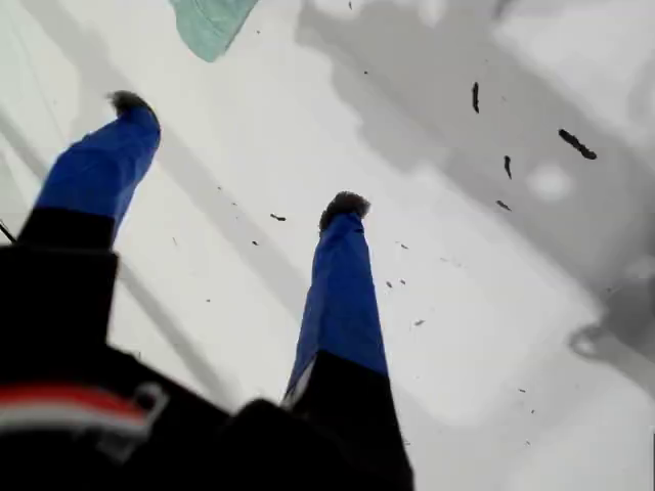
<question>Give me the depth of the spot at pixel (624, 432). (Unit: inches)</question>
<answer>Maybe 8.6 in.</answer>
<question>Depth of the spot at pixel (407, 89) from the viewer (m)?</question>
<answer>Close to 0.207 m.</answer>
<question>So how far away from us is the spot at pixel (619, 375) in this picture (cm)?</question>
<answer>It's 20.6 cm away.</answer>
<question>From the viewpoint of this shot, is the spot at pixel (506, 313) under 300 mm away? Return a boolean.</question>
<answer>True</answer>
